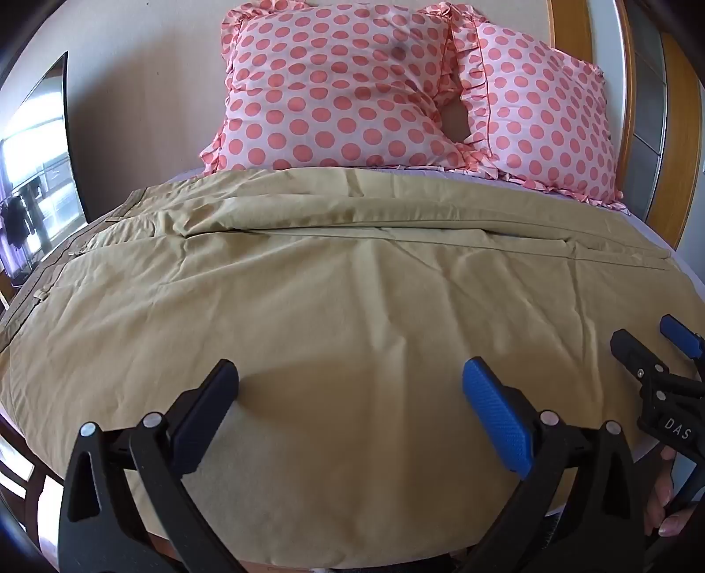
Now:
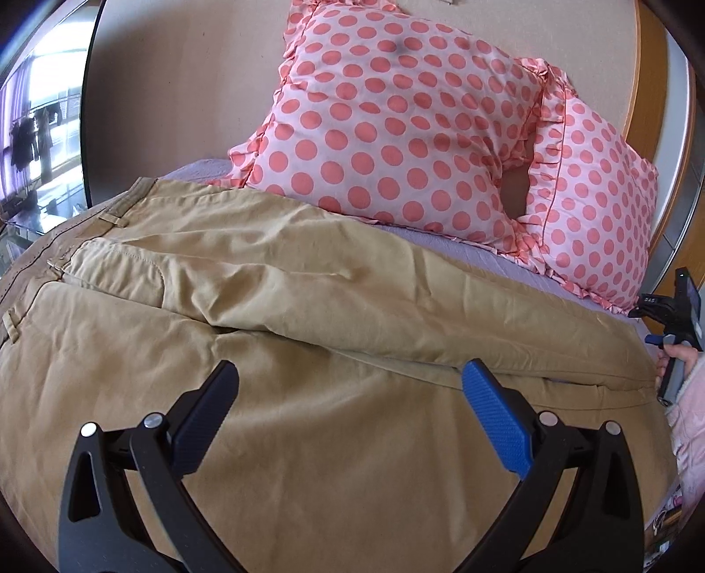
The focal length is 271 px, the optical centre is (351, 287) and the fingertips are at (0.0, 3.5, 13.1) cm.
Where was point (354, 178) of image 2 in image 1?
[295, 140]
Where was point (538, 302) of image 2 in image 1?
[479, 186]
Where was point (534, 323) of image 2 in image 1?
[474, 199]
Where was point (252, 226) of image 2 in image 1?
[220, 192]
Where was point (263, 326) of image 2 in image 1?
[218, 223]
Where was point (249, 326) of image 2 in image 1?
[209, 227]
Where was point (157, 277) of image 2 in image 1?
[150, 225]
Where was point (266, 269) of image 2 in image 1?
[224, 200]
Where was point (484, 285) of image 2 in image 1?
[412, 180]
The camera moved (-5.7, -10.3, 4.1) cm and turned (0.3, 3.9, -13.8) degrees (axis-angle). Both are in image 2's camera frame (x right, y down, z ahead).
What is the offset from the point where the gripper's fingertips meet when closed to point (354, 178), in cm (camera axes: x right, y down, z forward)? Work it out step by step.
Same point in image 1: (295, 140)
Lens distortion: too large to triangulate
Depth ≈ 31.3 cm
Right of the camera ≈ 0.3 cm
Down from the camera ≈ -13.3 cm
From the fingertips = (right, down, depth) - fingertips = (0.3, -13.3, 31.3) - (0.0, 3.5, 13.1) = (0.3, -16.8, 18.2) cm
Would the fingertips close on that exact spot? no
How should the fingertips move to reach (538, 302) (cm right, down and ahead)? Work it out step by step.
Same point in image 1: (479, 186)
Lens distortion: too large to triangulate
Depth ≈ 25.6 cm
Right of the camera ≈ 21.4 cm
Down from the camera ≈ 1.6 cm
From the fingertips = (right, down, depth) - fingertips = (21.4, 1.6, 25.6) - (0.0, 3.5, 13.1) = (21.4, -1.9, 12.5) cm
Would the fingertips close on that exact spot? no
